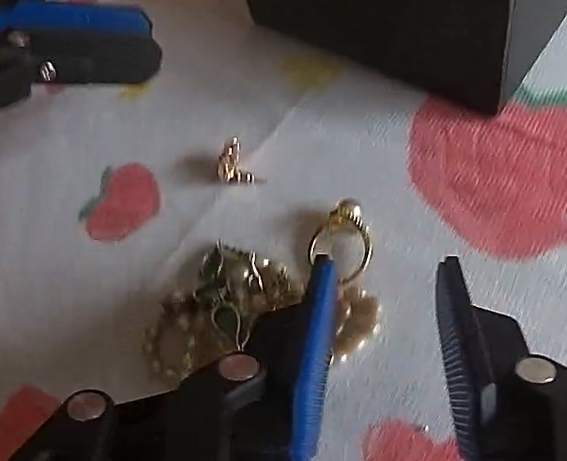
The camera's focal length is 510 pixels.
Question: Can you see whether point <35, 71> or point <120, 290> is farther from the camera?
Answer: point <120, 290>

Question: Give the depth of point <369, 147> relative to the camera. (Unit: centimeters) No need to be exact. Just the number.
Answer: 17

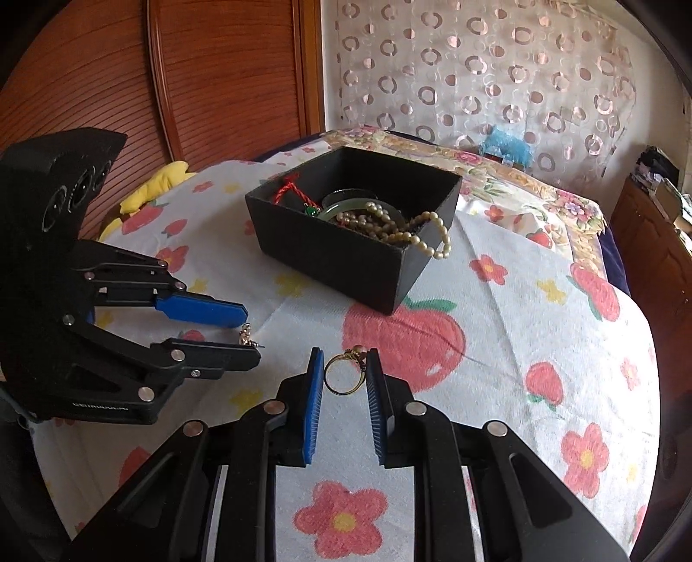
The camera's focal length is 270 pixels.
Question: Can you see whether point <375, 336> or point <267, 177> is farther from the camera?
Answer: point <267, 177>

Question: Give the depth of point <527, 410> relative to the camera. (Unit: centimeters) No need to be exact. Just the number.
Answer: 12

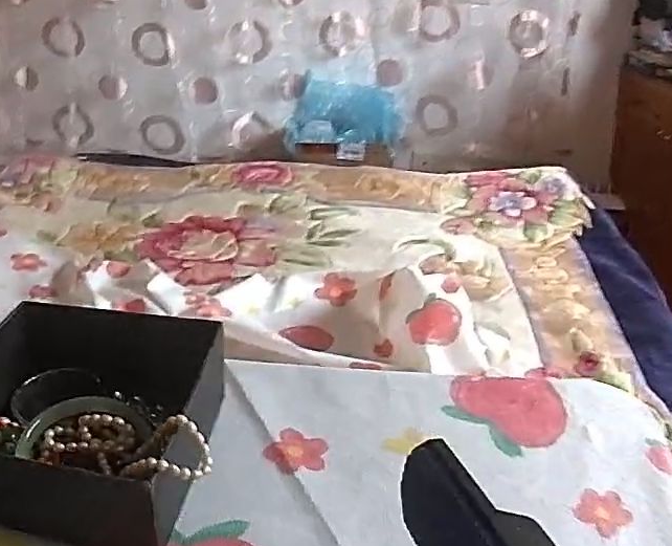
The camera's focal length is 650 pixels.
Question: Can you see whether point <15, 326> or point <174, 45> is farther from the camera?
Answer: point <174, 45>

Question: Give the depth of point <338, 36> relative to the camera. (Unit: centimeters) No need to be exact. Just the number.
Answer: 202

